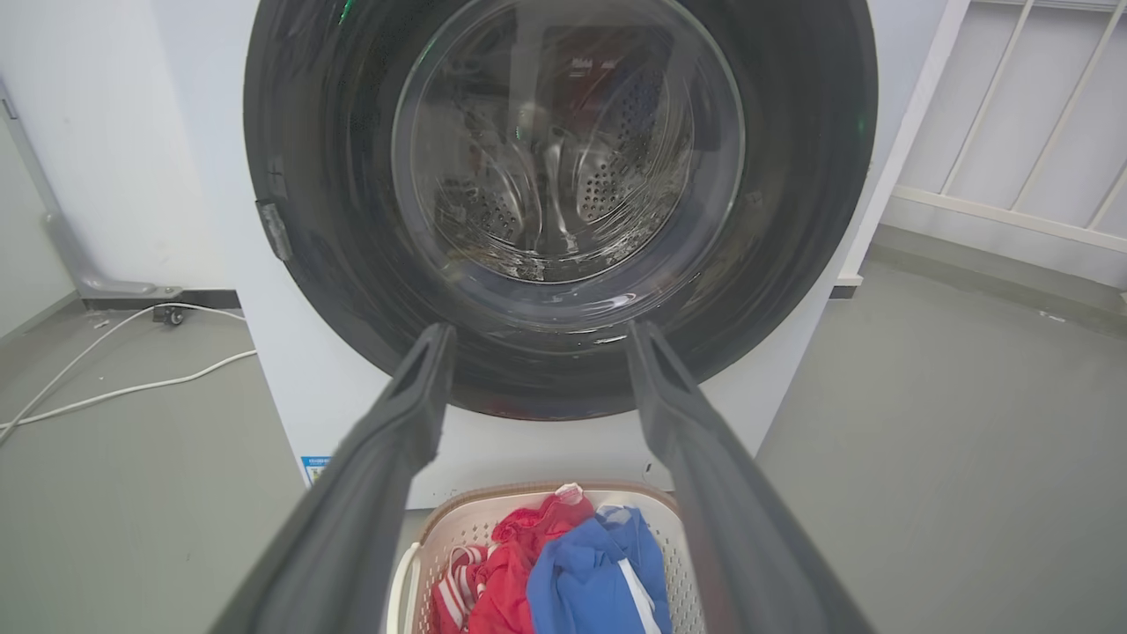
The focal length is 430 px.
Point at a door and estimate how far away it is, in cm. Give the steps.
Pixel: (792, 177)
Edge pixels: (257, 210), (852, 210)
Apparent size = 852 - 257 = 595 px
Physical size ≈ 48.6 cm
Distance = focal length * physical size / apparent size = 430 * 48.6 / 595 = 35.1 cm
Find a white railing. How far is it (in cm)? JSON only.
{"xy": [1012, 210], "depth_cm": 139.8}
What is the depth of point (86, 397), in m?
0.76
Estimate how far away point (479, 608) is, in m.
0.43
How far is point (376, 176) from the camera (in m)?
0.36
